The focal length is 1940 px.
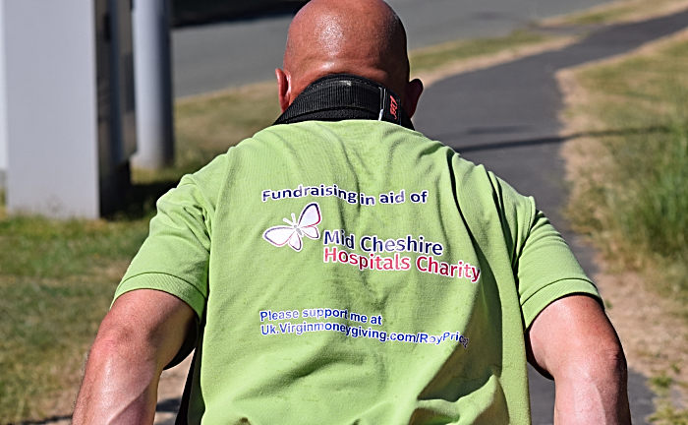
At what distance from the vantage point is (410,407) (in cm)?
319

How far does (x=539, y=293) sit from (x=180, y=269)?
0.66 metres

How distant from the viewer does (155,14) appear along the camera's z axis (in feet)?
61.1

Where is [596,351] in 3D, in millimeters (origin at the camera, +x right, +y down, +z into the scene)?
(433, 239, 3330)

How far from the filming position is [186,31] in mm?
43062

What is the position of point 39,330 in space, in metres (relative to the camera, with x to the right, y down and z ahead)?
(-1.66, 0.64, 10.59)

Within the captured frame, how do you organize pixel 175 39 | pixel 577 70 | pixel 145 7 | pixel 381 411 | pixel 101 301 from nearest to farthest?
1. pixel 381 411
2. pixel 101 301
3. pixel 145 7
4. pixel 577 70
5. pixel 175 39

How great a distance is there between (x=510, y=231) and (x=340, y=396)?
1.94 ft

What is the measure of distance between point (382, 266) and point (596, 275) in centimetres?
947

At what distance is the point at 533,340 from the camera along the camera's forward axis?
358cm

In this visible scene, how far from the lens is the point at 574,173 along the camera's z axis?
18.0 metres

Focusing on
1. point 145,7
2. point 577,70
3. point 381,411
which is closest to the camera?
point 381,411

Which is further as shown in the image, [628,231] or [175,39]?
[175,39]

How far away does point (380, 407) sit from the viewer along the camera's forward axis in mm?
3230

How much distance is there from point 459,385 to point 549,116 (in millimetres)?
21213

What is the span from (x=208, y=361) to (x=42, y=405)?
18.4 feet

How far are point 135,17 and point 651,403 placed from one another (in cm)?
1062

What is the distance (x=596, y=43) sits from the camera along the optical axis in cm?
3941

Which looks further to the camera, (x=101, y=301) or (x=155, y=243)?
(x=101, y=301)

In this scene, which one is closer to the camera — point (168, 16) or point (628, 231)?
point (628, 231)

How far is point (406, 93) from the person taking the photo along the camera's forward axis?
4305mm

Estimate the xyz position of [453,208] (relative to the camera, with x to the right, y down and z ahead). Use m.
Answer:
(0.20, -0.01, 3.56)

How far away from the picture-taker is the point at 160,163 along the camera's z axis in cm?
1919
